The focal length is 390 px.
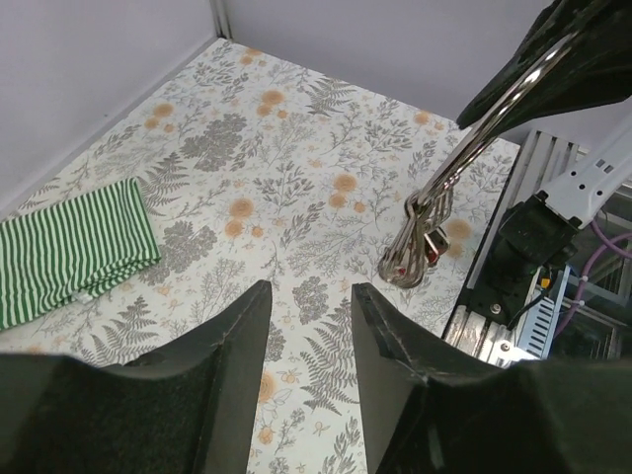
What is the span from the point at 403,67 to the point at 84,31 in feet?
1.930

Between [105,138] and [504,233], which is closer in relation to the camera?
[504,233]

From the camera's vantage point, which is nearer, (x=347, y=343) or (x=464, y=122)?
(x=464, y=122)

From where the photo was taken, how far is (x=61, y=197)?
65.4 cm

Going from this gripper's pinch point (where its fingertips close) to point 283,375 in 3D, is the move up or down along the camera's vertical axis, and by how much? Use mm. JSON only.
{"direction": "down", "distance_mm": 157}

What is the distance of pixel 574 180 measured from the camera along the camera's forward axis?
17.35 inches

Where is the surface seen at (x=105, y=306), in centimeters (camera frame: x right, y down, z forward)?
(-30.9, 9.3, 55.2)

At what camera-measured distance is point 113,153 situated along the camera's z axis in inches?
27.84

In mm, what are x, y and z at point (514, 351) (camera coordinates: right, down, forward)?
(268, 148, 518)

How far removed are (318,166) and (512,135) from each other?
0.386m

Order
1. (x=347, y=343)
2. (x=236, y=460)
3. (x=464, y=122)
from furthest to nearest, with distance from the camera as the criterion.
(x=347, y=343) → (x=464, y=122) → (x=236, y=460)

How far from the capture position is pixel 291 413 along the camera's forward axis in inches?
18.90

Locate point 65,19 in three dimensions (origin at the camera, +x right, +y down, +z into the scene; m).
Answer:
(-0.411, -0.363, 0.617)

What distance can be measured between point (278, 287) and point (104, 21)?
572mm

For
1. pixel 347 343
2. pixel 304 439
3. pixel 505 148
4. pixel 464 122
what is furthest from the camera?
pixel 505 148

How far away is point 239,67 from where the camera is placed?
83.9cm

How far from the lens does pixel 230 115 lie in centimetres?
75.9

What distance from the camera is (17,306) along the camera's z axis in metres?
0.537

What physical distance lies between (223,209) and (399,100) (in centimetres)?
46.8

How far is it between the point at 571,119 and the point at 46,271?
91.1 centimetres

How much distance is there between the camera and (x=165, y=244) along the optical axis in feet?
1.990

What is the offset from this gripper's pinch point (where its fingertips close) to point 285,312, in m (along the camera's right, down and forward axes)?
(-0.043, 0.082, 0.399)

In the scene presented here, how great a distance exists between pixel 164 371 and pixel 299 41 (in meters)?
0.924

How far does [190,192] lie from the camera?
66.0 cm

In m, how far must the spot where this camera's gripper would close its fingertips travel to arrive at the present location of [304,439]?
0.386

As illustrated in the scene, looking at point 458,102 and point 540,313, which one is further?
point 458,102

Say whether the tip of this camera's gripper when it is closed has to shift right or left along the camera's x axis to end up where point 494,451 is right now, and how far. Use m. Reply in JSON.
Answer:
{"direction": "right", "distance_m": 0.022}
